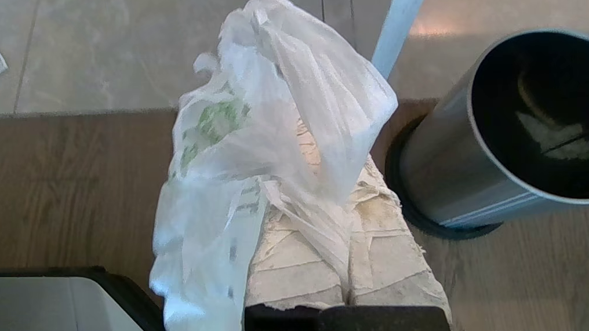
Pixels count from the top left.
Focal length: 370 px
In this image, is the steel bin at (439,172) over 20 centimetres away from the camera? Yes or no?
Yes.

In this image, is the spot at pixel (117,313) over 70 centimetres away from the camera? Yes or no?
No.

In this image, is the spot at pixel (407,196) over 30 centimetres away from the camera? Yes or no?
Yes.

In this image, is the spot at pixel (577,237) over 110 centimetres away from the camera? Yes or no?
No.

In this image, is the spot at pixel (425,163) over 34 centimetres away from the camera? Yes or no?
Yes.

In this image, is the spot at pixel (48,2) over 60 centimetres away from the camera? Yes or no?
Yes.

